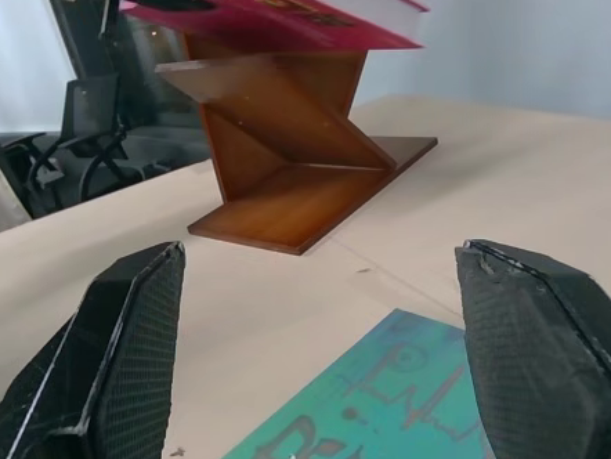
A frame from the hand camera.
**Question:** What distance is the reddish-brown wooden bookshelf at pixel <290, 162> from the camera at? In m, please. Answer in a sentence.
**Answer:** Its depth is about 0.734 m.

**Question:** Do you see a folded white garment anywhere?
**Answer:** No

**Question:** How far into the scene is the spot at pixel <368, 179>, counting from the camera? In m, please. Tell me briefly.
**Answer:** 0.632 m or so.

